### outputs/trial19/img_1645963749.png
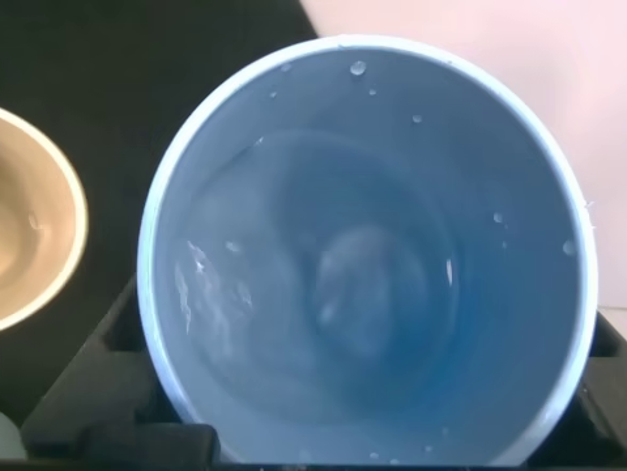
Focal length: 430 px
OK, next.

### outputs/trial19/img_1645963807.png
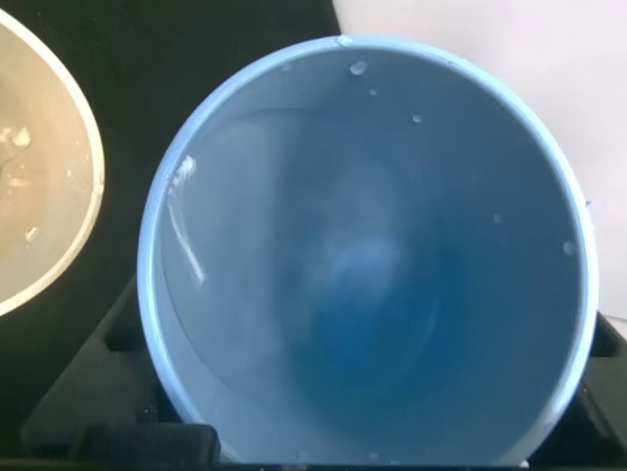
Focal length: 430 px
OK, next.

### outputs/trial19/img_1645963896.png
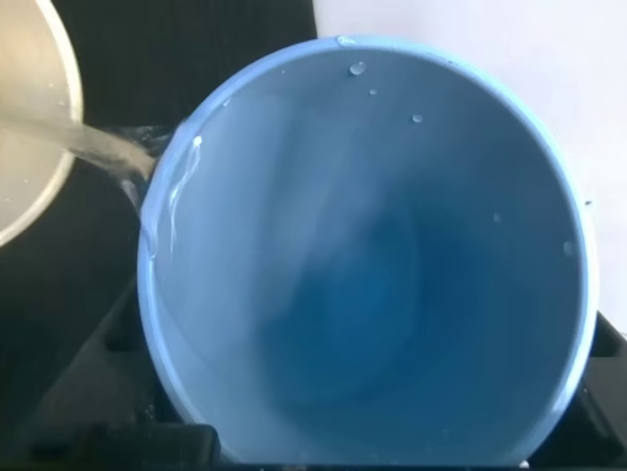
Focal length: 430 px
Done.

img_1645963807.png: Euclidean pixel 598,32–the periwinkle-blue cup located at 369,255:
29.1 centimeters
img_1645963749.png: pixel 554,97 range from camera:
32.0 centimeters
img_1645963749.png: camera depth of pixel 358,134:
10.5 centimeters
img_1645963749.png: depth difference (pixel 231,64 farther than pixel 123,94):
4.7 centimeters
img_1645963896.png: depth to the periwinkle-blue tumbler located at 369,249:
12.0 centimeters
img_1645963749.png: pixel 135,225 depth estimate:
26.3 centimeters
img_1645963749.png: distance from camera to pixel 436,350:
11.4 centimeters
